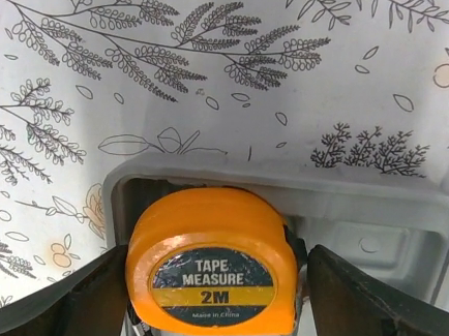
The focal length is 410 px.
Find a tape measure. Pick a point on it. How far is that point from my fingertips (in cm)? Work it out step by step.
Where the fingertips would meet: pixel (219, 255), depth ~ 14.9 cm
Tape measure: pixel (211, 267), depth ~ 12.9 cm
Forward = object depth - fingertip depth = 12.9 - 14.9 = -2.0 cm
Right of the fingertips ~ -0.2 cm
Down from the fingertips ~ 0.1 cm
Distance = sqrt(forward**2 + right**2 + down**2) = sqrt((-2.0)**2 + (-0.2)**2 + 0.1**2) = 2.0 cm
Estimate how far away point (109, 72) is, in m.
0.14
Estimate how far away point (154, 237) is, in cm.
12.6
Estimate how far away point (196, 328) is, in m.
0.14
